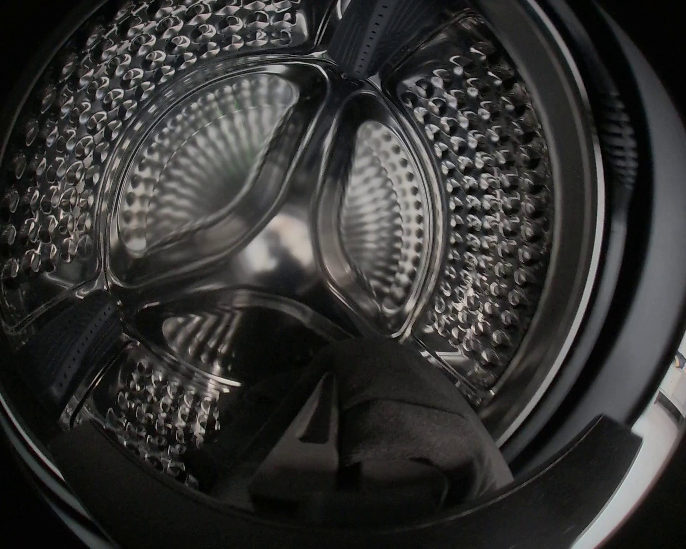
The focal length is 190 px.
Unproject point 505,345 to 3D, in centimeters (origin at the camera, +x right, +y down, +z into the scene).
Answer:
(20.2, 8.8, 17.5)

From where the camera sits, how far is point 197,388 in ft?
0.667

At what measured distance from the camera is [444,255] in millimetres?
277

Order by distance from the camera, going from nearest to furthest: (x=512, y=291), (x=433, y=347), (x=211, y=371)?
(x=512, y=291) < (x=211, y=371) < (x=433, y=347)

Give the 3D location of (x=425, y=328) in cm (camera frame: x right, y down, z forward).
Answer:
(14.4, 9.4, 29.9)

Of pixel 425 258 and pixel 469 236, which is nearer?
pixel 469 236

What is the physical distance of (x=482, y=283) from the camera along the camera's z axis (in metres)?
0.221

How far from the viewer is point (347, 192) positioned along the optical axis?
0.217 metres

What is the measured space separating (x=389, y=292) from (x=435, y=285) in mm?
79

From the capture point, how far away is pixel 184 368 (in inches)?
8.01

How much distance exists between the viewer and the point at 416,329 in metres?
0.313

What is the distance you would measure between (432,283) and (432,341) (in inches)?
3.87

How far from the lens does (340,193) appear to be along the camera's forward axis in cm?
21.2

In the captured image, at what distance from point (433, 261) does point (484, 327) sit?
5.23 inches

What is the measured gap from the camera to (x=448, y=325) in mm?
260

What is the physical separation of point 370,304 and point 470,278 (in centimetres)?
15.3

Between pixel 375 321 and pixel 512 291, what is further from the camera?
pixel 375 321

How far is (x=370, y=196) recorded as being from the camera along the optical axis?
24.0cm

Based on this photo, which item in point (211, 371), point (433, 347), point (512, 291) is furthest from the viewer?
point (433, 347)

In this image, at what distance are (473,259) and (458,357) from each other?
0.145 meters

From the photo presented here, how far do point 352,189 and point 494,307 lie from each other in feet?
0.791

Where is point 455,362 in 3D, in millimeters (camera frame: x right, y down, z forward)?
(166, 130, 233)
